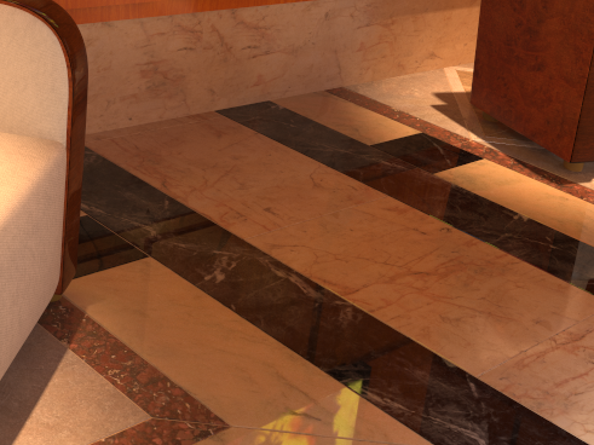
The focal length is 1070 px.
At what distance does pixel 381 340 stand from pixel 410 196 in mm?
746

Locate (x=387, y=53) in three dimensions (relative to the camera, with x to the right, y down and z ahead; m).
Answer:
(0.32, -0.59, 3.71)

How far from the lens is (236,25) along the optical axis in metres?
3.16

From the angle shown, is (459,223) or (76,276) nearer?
(76,276)

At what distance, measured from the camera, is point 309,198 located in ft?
8.89

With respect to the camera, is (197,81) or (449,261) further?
(197,81)

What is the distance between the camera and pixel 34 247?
5.78ft

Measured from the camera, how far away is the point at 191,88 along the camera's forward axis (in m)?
3.13

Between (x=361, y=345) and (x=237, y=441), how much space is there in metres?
0.40

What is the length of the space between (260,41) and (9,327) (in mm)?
1747

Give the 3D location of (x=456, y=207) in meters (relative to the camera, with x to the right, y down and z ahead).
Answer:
(0.41, -0.04, 2.77)

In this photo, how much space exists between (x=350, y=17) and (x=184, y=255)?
56.4 inches

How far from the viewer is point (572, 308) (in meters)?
2.34

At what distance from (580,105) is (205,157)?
1054mm

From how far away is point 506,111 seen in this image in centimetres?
328

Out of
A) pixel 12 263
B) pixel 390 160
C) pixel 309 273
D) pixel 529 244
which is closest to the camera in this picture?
pixel 12 263

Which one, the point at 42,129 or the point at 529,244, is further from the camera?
the point at 529,244

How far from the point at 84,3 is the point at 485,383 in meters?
1.41

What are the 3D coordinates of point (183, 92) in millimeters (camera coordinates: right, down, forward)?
(-332, -379, 3113)

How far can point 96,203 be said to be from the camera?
253 centimetres

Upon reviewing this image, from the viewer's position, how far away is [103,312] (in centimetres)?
210

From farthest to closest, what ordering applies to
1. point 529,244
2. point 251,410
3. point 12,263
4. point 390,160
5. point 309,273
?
point 390,160
point 529,244
point 309,273
point 251,410
point 12,263

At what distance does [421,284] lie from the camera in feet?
7.74
